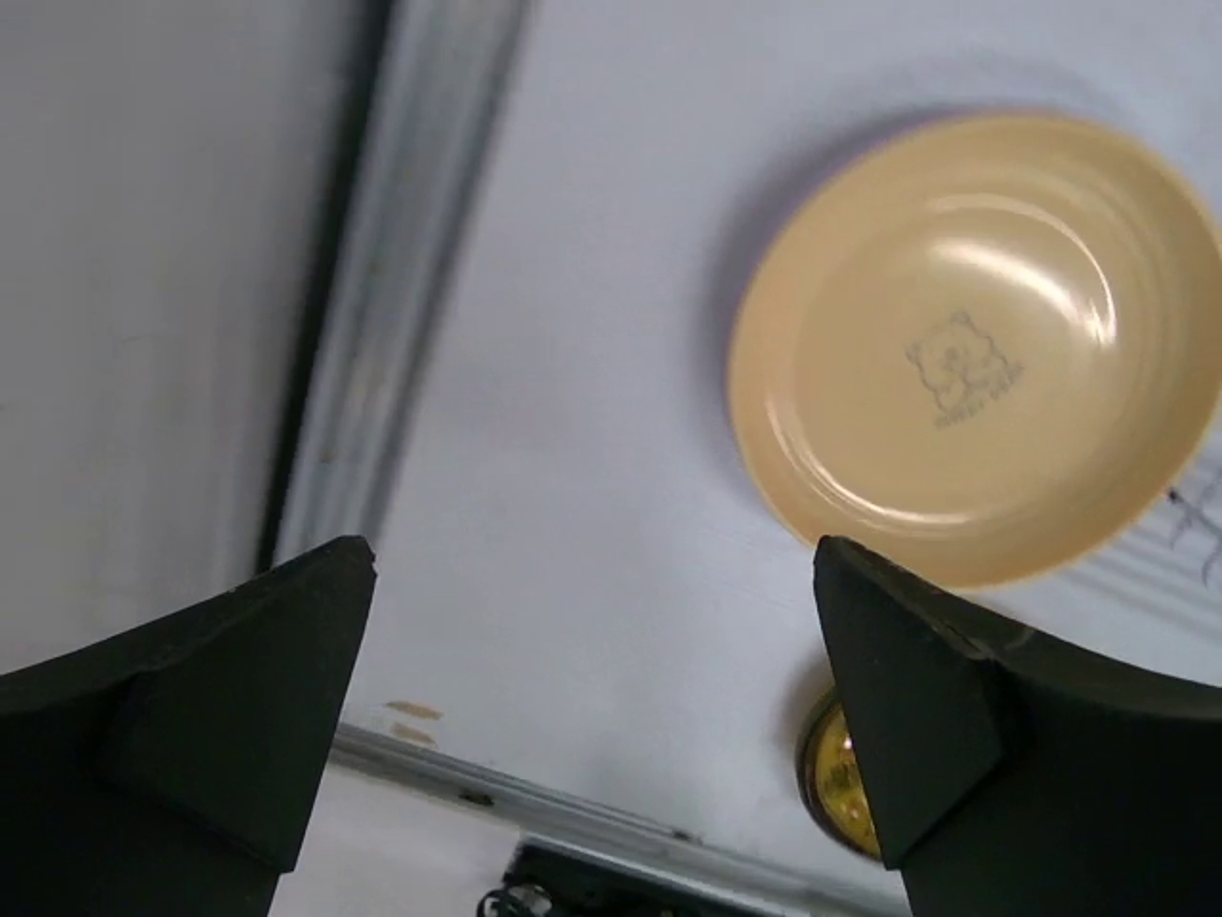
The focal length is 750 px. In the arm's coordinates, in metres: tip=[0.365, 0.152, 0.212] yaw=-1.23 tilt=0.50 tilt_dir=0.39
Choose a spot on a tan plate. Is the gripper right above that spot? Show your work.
Tan plate: at (978, 348)
Where the gripper would land: (615, 330)
Gap right in the picture ≈ 0.165 m
Gap up in the picture ≈ -0.008 m
Picture right, in the arm's axes = (cos(yaw), sin(yaw)) = (cos(-1.23), sin(-1.23)) = (0.334, -0.942)
Picture up, in the arm's axes = (-sin(yaw), cos(yaw)) = (0.942, 0.334)
Move = gap right × picture right + gap up × picture up = 0.165 × (0.334, -0.942) + (-0.008) × (0.942, 0.334) = (0.048, -0.158) m
New position = tip + move = (0.365, 0.152) + (0.048, -0.158) = (0.413, -0.006) m
Length of the move = √(0.048² + (-0.158)²) = 0.165 m
Lined up (within 0.02 m)? 0.165 ≥ 0.02, so no
